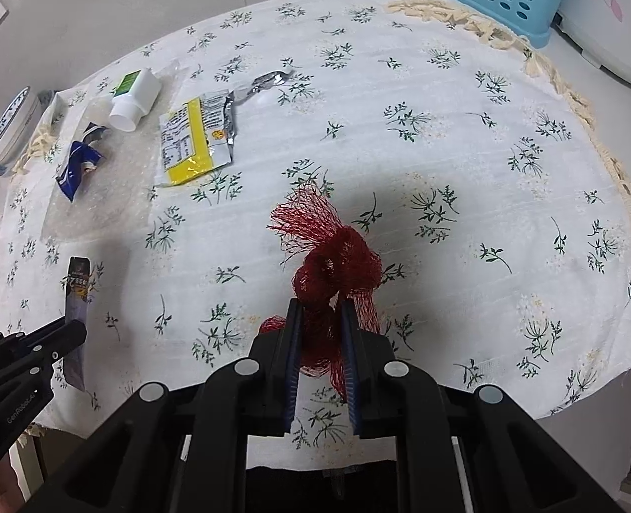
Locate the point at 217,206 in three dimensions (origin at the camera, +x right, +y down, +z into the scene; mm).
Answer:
(-79, -39, 240)

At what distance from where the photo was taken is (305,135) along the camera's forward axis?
9.72 inches

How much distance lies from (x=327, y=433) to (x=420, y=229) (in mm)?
154

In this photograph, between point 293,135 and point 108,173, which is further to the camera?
point 108,173

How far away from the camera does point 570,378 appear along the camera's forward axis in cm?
15.4

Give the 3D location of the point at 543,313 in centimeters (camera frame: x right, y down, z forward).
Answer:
(16.2, 4.4, 17.4)

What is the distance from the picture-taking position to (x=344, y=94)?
254mm

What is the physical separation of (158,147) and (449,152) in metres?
0.278

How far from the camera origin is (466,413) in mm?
64

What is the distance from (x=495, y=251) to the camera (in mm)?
193

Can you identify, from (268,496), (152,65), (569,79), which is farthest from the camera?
(152,65)

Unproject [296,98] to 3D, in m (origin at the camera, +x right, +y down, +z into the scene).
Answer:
(-0.019, -0.147, 0.262)

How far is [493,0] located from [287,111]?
0.310 metres

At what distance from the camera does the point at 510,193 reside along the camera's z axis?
0.662 feet

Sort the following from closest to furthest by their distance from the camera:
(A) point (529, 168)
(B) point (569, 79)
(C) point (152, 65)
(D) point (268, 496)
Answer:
1. (D) point (268, 496)
2. (A) point (529, 168)
3. (B) point (569, 79)
4. (C) point (152, 65)

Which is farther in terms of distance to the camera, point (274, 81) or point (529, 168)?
point (274, 81)

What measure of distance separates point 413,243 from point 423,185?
47 millimetres

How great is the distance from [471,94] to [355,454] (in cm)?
31.3

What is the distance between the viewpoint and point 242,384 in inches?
2.79

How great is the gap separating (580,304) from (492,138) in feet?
0.509

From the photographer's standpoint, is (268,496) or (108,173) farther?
(108,173)

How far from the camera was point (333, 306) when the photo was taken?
0.125 meters

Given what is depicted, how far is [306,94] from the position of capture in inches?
10.31
